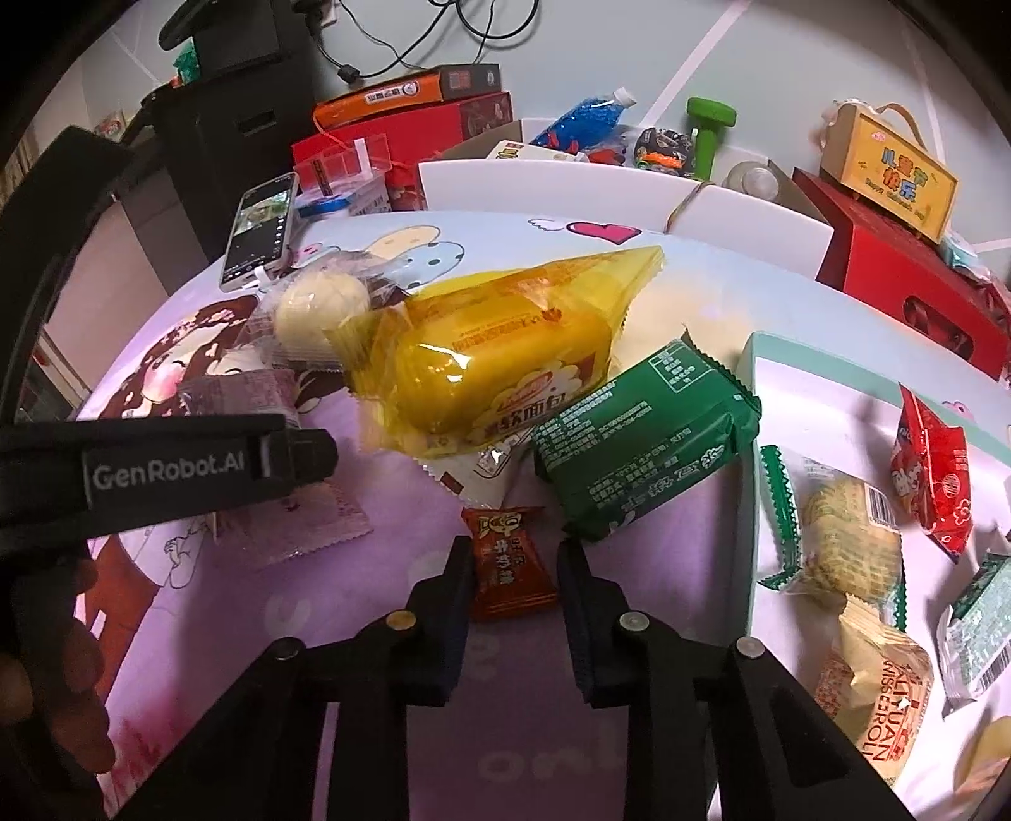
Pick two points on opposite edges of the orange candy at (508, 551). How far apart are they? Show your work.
True size ≈ 3.5 cm
Edge pixels: (504, 508), (515, 617)
Size in pixels = sqrt((515 - 504)^2 + (617 - 508)^2) = 110 px
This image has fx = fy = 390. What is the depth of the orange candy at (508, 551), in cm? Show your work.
Distance = focal length * true size / size in pixels = 390 * 3.5 / 110 = 12.4 cm
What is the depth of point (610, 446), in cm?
12.3
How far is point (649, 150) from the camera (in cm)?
39.6
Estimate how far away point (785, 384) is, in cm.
15.6
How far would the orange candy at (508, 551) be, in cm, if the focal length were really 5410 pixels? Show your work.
Distance = focal length * true size / size in pixels = 5410 * 3.5 / 110 = 172.1 cm
